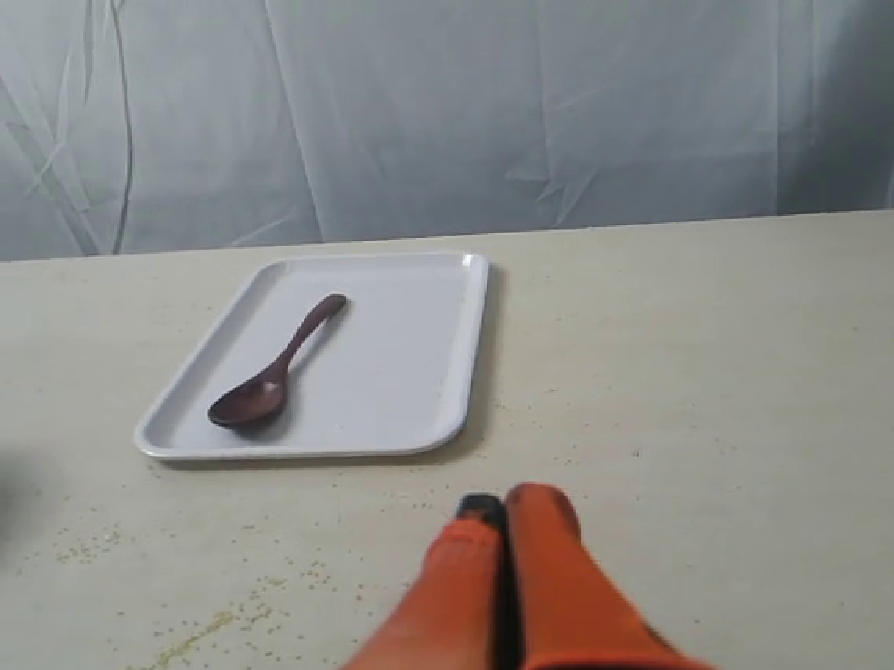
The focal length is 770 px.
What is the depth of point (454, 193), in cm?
79.2
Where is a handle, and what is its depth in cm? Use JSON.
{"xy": [332, 304], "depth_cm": 57.4}
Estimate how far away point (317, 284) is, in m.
0.623
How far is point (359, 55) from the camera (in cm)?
72.3
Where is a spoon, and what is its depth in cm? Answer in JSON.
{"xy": [252, 403], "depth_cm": 46.4}
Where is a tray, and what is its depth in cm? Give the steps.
Location: (381, 379)
Opposite edges: (187, 360), (475, 351)
Size in pixels = sqrt((475 - 187)^2 + (360 - 351)^2) = 288 px
Real size ≈ 19.4 cm
Depth = focal length * real size / size in pixels = 770 * 19.4 / 288 = 51.9 cm
